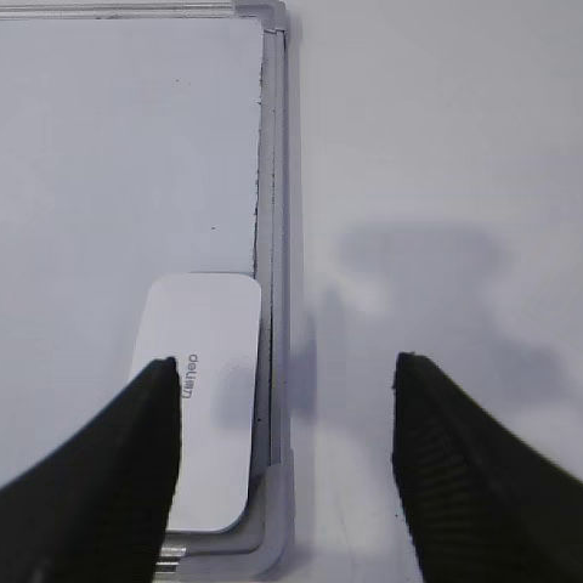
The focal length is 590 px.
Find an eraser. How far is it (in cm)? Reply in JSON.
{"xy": [203, 378], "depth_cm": 28.2}
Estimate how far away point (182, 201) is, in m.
0.395
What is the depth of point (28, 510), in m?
0.069
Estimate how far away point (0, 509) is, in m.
0.070
